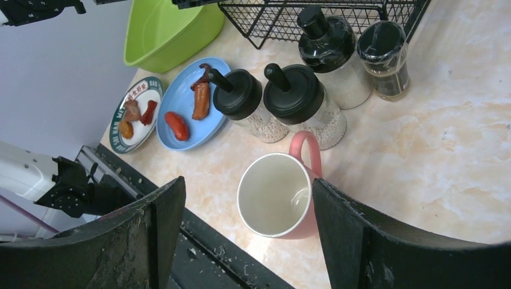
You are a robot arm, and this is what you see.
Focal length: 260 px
> Using a camera-centered coordinate system with x right, y down, z forward, where is the spice bottle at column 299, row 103, in millimeters?
(43, -43, 261)
> Could you estimate the x, y, z coordinates of the pink mug relative to the camera? I'd like them in millimeters, and the axes are x right, y down, z forward.
(23, 69, 307)
